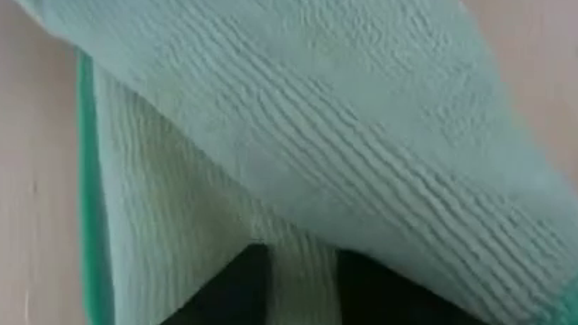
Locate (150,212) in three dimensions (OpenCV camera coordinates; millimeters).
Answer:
(-35, 13, 113)

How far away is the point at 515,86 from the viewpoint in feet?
0.416

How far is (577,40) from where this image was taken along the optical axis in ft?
0.424

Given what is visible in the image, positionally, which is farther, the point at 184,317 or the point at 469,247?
the point at 469,247

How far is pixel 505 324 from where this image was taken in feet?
0.296

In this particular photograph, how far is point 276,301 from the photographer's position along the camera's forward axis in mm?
106

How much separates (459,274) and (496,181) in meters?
0.022

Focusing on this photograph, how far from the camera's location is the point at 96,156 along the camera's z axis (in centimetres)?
12.7

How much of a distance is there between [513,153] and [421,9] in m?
0.042

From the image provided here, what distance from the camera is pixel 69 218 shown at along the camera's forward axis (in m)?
0.125

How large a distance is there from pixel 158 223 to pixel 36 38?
78mm

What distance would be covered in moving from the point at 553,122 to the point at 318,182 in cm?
6.7

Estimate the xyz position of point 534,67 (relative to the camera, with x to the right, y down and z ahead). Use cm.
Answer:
(6.5, -2.5, 12.8)

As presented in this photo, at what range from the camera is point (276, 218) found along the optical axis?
0.110 metres

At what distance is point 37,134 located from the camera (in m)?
0.132

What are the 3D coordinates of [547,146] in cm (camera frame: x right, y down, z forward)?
(6.6, -0.4, 12.2)

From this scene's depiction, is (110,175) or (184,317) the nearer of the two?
(184,317)

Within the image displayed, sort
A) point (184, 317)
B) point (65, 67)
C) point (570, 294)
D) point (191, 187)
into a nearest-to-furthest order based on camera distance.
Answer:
point (184, 317), point (570, 294), point (191, 187), point (65, 67)

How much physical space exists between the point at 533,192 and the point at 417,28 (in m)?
0.047

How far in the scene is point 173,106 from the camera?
113 mm

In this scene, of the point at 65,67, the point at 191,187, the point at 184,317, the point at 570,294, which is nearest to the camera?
the point at 184,317

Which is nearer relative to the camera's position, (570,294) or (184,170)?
(570,294)

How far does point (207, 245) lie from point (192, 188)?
1.5 cm
